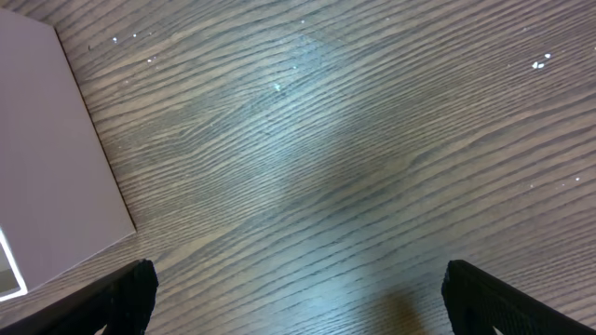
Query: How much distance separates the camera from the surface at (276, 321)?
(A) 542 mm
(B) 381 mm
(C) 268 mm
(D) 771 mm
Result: (C) 268 mm
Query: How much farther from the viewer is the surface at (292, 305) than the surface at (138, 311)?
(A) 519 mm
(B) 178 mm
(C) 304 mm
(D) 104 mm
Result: (B) 178 mm
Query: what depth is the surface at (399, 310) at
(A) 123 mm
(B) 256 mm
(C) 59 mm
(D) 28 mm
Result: (B) 256 mm
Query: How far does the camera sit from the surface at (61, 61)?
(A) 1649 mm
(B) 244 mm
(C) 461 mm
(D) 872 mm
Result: (B) 244 mm
